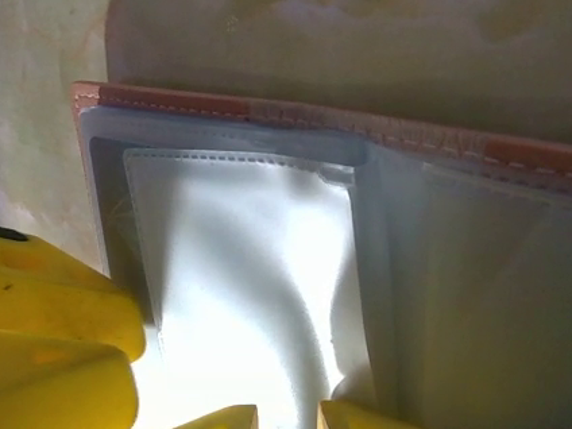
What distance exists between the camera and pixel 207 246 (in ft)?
0.334

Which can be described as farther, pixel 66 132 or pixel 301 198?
pixel 66 132

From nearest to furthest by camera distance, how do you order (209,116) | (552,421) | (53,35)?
(552,421)
(209,116)
(53,35)

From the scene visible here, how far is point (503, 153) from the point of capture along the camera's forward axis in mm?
63

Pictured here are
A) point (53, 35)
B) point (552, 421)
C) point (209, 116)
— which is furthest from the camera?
point (53, 35)

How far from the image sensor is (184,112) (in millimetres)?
102

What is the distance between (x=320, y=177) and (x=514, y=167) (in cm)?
2.7

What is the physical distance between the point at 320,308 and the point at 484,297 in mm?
29

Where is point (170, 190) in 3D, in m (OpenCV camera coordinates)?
(-0.023, -0.005, 0.103)

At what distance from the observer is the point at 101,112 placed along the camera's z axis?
11.1 cm

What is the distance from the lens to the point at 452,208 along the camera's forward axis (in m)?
0.069

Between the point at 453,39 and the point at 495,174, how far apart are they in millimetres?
18

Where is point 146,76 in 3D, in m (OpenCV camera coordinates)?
(-0.031, -0.030, 0.115)

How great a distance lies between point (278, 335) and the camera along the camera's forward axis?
9.9 centimetres

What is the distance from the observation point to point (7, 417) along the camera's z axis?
0.234 feet

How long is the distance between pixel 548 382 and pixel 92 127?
0.096m

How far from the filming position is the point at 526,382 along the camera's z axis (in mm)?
69

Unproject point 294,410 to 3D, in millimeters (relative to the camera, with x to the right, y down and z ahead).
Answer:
(2, 39, 104)

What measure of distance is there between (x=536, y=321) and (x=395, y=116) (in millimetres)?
33

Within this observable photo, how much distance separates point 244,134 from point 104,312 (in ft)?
0.176

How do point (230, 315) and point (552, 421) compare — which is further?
point (230, 315)

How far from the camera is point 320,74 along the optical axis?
83 mm

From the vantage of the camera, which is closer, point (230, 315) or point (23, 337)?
point (23, 337)
